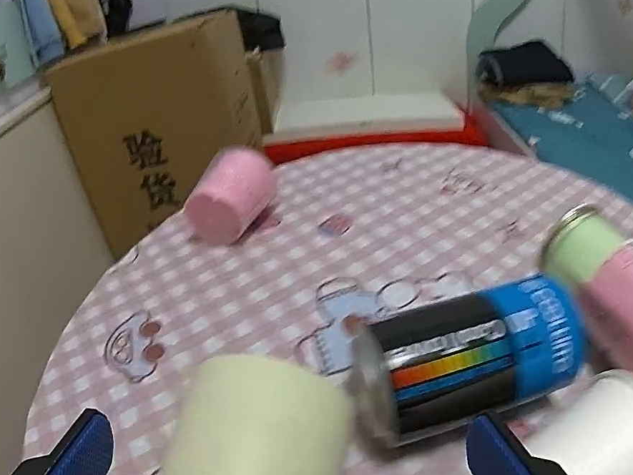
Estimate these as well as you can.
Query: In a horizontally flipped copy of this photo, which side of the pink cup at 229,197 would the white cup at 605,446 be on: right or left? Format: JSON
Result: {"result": "left"}
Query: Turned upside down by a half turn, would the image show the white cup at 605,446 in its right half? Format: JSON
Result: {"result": "no"}
